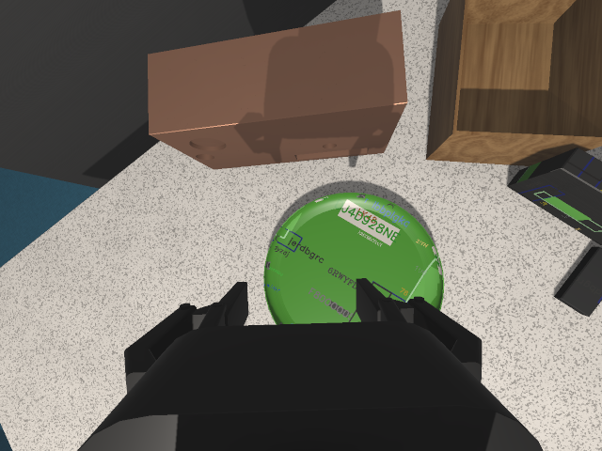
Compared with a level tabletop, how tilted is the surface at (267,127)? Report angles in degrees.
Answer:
90 deg
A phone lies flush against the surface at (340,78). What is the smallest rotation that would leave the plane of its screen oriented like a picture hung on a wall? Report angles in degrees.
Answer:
90 deg
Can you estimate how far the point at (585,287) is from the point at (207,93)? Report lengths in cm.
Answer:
37.7 centimeters
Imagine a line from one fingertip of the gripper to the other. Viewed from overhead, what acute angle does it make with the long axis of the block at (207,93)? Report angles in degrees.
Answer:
1 deg
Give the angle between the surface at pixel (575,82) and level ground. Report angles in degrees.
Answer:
90 deg
